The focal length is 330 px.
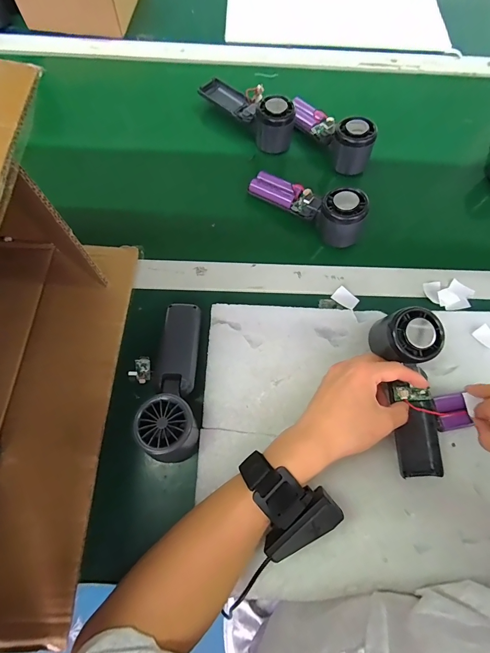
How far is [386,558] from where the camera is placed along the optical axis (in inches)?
11.54

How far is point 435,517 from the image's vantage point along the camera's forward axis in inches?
12.15

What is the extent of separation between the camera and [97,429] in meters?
0.333

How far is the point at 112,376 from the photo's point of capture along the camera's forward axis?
35.5 centimetres

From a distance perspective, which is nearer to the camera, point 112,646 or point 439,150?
point 112,646

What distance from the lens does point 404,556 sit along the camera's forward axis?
29.2 cm

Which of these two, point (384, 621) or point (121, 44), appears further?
point (121, 44)

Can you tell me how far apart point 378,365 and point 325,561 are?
0.185 m

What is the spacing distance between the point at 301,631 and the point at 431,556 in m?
0.129

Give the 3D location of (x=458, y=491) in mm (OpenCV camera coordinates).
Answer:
(210, 163, 322)

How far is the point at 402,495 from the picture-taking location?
31.7 cm

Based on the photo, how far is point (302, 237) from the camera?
1.519 ft

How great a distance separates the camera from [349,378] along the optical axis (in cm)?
29.4

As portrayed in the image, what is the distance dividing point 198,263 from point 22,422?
0.259 metres

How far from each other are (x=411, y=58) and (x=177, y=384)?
68.5 cm

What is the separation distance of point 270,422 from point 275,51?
0.636 metres

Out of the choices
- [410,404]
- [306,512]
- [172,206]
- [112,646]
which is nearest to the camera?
[112,646]

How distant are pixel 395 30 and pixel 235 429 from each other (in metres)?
0.816

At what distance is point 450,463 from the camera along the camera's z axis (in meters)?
0.334

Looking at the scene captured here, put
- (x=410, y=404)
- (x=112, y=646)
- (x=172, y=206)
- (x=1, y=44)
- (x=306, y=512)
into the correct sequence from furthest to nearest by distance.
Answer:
(x=1, y=44) → (x=172, y=206) → (x=410, y=404) → (x=306, y=512) → (x=112, y=646)

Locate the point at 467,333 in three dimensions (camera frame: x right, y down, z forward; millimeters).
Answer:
(259, 8, 382)

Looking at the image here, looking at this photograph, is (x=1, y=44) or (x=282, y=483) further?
(x=1, y=44)

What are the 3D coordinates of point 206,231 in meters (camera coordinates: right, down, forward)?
(-0.060, -0.149, 0.511)
